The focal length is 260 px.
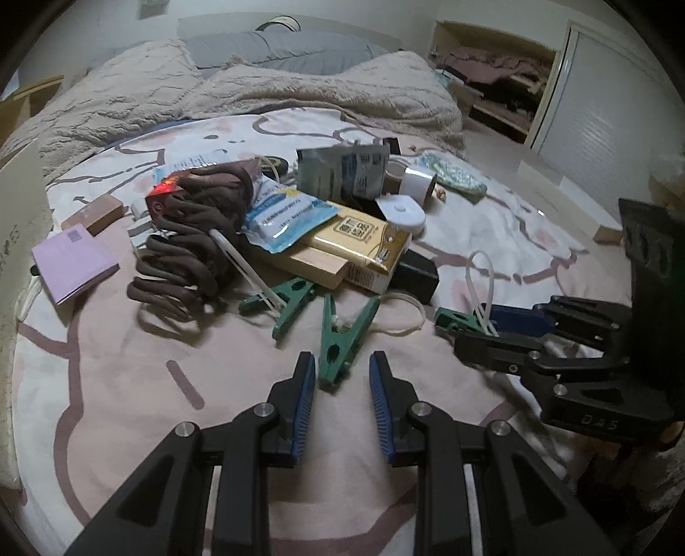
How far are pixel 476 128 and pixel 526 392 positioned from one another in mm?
1209

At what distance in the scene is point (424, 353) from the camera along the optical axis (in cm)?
14.4

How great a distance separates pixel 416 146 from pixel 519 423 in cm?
47.3

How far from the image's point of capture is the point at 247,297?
0.153 metres

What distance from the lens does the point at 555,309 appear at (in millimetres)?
135

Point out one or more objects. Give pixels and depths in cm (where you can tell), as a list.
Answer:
- beige blanket (257, 90): 40.0 cm
- purple notepad (72, 263)
- blue pouch (284, 214): 16.6 cm
- yellow box (359, 243): 16.4 cm
- green clip (340, 338): 13.4 cm

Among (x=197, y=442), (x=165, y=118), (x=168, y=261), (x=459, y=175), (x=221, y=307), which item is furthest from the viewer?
(x=165, y=118)

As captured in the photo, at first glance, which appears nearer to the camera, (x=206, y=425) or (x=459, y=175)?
(x=206, y=425)

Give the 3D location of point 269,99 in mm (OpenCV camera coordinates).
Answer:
(-142, -393, 412)

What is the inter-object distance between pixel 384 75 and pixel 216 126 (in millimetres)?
447

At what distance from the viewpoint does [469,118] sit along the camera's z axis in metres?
1.031

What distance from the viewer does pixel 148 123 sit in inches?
14.77

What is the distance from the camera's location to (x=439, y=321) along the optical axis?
15.1cm

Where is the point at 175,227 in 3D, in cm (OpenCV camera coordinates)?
(-9.5, -3.8, 12.8)

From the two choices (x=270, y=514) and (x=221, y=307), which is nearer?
(x=270, y=514)

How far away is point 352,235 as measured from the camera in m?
0.169

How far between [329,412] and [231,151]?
1.114 ft

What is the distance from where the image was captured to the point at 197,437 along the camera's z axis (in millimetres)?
63
